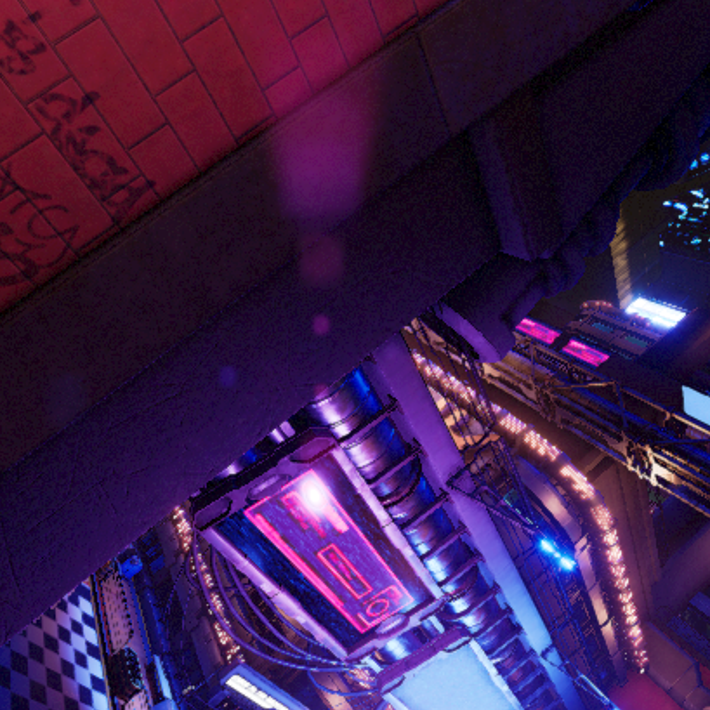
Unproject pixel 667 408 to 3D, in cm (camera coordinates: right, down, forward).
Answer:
(1263, 221, 2337)

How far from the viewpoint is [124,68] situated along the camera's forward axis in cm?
501

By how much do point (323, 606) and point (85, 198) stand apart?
35.2ft

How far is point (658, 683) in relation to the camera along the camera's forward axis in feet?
131

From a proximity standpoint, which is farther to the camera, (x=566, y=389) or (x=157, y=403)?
(x=566, y=389)

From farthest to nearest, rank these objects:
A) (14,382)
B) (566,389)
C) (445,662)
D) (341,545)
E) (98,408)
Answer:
(566,389)
(445,662)
(341,545)
(98,408)
(14,382)

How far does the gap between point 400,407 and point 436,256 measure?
3.67 metres

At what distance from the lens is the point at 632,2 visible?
730cm

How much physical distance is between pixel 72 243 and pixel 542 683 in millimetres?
24174

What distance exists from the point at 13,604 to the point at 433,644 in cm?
1170

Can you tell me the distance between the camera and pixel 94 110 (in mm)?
5018

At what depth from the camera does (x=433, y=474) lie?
45.7 feet

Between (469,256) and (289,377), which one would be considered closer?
(289,377)

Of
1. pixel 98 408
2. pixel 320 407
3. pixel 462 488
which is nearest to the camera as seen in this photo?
pixel 98 408

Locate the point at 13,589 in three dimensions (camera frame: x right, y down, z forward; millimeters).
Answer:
(-4753, 3258, 7384)

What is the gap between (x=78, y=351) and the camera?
547 centimetres

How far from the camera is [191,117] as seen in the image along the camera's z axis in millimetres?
5468

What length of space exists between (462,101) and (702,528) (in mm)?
45843

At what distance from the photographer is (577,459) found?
31.6 m

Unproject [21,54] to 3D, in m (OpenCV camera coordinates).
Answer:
(-2.84, -2.55, 4.60)

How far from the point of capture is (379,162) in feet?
20.9

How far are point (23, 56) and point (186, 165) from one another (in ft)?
5.29

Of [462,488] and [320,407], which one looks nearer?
[320,407]
